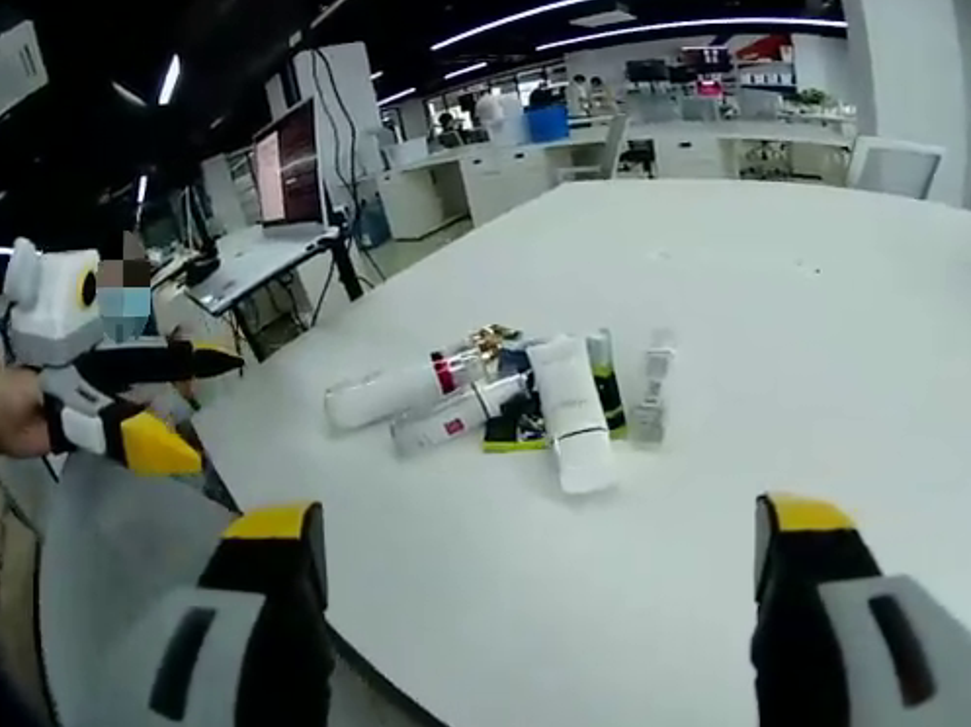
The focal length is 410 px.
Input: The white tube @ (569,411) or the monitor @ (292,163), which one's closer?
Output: The closer one is the white tube.
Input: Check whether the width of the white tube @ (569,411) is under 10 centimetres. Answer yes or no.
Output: Yes
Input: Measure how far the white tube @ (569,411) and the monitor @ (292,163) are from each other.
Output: It comes to 26.5 inches.
